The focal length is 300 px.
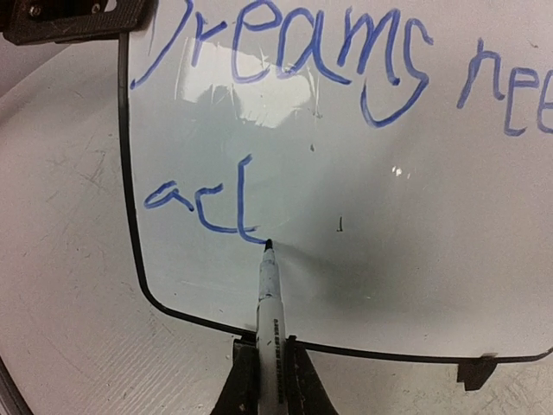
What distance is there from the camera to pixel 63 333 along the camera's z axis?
0.595ft

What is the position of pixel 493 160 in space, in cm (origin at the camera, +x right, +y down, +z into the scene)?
(9.2, -2.0, 9.8)

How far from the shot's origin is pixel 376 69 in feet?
0.315

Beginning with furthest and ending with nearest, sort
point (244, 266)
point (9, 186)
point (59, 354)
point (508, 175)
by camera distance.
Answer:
point (9, 186) > point (59, 354) > point (244, 266) > point (508, 175)

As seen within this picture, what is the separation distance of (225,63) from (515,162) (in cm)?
12.7

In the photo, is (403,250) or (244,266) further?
(244,266)

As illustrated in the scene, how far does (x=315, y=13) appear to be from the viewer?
92 mm

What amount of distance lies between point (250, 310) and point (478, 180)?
0.130m

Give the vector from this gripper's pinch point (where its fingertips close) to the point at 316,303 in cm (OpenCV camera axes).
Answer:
(2.1, -0.3, 5.1)

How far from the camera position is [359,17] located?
0.293 feet

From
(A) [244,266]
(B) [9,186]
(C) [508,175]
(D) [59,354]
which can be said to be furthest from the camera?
(B) [9,186]

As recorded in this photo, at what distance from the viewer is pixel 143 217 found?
14.5 cm

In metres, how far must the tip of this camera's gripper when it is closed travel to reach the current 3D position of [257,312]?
0.018

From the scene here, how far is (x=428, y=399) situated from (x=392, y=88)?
0.199m

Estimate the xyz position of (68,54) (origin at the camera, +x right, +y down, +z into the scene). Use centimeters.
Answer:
(-36.9, -28.3, 41.1)

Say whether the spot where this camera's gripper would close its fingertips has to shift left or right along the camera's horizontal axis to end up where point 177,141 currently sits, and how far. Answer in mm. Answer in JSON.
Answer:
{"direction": "left", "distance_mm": 43}

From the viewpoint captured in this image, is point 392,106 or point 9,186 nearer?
point 392,106

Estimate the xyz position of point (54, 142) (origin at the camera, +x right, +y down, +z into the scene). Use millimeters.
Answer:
(-258, -79, 288)

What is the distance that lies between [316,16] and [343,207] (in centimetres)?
7.6

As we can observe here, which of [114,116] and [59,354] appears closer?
[59,354]

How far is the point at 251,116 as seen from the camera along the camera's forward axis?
0.372ft

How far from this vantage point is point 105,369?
171 millimetres

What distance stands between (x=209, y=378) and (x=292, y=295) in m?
0.089

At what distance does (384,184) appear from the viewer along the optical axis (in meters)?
0.113

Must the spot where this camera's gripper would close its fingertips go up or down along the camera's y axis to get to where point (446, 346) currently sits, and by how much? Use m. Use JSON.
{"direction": "down", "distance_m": 0.030}

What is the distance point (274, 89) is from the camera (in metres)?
0.107
